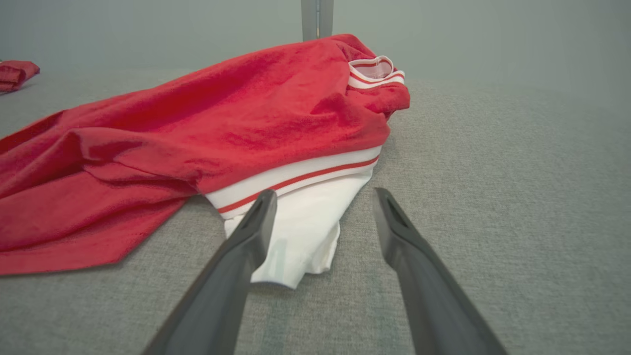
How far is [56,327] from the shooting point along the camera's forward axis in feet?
0.393

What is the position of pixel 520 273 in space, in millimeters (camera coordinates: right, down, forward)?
(120, 57, 137)

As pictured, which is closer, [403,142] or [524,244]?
[524,244]

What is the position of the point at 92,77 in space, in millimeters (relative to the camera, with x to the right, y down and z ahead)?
(-346, -156, 363)

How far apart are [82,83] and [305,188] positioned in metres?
0.409

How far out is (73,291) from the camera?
0.131 metres

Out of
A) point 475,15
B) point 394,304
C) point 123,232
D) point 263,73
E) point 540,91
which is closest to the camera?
point 394,304

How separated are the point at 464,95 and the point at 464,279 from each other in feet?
0.851

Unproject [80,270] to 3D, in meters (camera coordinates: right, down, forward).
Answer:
(-0.140, 0.056, 0.138)

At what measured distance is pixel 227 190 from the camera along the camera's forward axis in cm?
14.7

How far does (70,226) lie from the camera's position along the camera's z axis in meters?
0.143

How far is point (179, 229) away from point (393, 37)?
64.2 cm

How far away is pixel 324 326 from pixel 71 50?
0.984 m

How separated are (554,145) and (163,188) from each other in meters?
0.343

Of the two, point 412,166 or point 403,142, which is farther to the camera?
point 403,142

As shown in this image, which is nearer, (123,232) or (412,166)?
(123,232)

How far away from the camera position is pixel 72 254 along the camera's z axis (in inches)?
5.51

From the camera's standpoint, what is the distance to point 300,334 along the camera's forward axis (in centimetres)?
11.9

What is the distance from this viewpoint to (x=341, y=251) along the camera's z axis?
0.478ft

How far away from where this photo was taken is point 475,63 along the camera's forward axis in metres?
0.610

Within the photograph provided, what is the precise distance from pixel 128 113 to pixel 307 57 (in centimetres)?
15.5

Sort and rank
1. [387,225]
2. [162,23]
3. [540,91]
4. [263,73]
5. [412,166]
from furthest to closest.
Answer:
1. [162,23]
2. [540,91]
3. [263,73]
4. [412,166]
5. [387,225]

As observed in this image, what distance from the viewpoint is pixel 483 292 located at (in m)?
0.130
